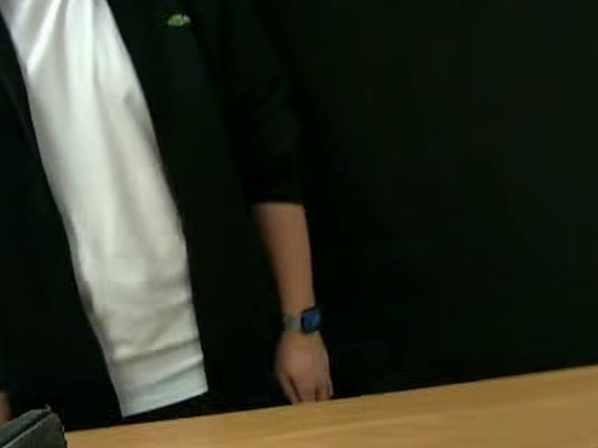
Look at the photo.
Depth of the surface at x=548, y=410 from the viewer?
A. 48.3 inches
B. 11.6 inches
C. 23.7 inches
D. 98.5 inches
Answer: C
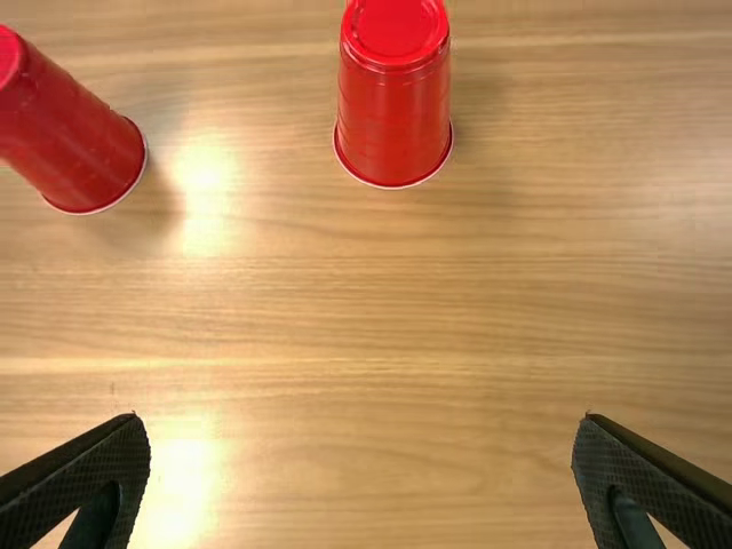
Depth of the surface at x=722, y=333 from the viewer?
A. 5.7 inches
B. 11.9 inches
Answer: B
